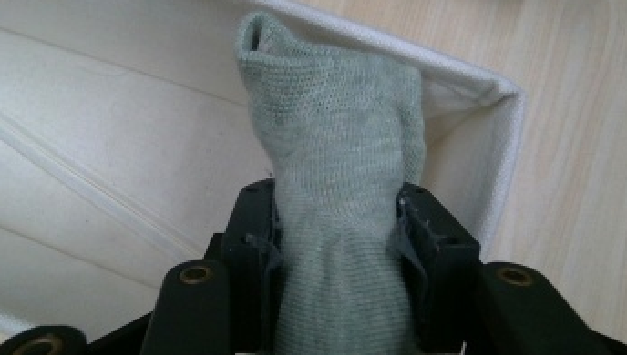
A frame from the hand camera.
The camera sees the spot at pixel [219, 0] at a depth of 103 millimetres.
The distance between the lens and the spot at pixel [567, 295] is 196 millimetres.
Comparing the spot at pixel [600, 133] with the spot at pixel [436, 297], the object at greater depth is the spot at pixel [600, 133].
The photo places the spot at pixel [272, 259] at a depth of 81 millimetres.
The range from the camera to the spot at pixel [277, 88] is 95 millimetres.
